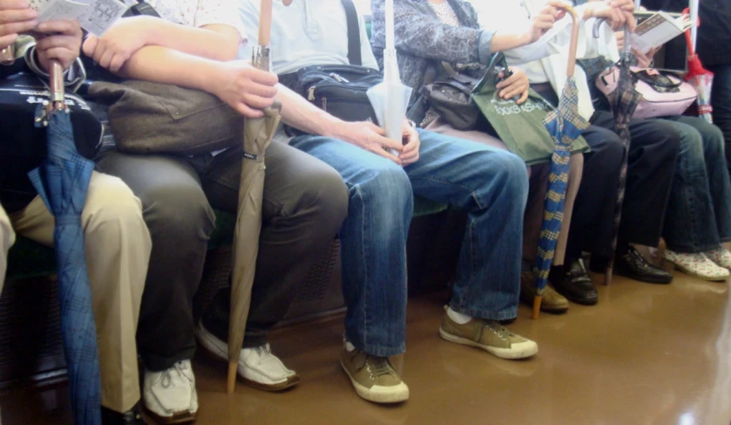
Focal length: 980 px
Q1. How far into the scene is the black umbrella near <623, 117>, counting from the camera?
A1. Approximately 2.99 meters.

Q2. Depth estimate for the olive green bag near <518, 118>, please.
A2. Approximately 2.75 meters.

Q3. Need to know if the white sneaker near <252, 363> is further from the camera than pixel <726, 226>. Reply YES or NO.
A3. NO.

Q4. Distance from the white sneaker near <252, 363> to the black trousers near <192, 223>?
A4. Approximately 0.41 meters.

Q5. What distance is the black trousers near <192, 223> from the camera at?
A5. Approximately 2.06 meters.

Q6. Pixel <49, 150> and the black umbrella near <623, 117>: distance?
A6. Approximately 1.78 meters.

